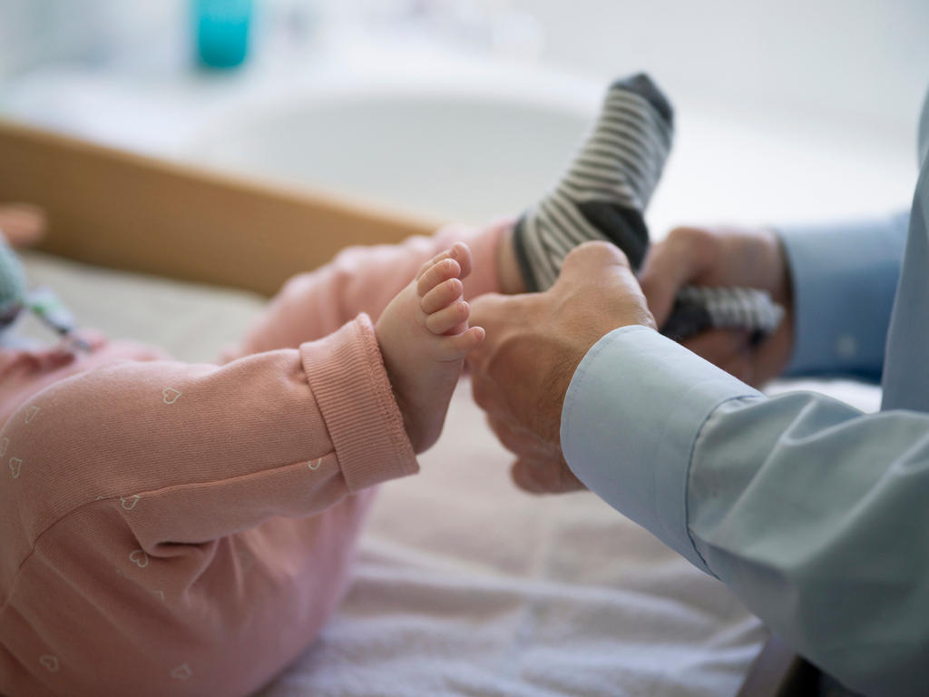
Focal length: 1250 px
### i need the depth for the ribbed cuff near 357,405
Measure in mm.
It's roughly 643 millimeters from the lens.

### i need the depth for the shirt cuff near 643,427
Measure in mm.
It's roughly 583 millimeters from the lens.

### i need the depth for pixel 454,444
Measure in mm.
It's roughly 938 millimeters from the lens.

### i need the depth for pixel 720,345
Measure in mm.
It's roughly 770 millimeters from the lens.

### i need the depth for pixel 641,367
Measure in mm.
It's roughly 597 millimeters from the lens.

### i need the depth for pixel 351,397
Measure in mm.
It's roughly 643 millimeters from the lens.

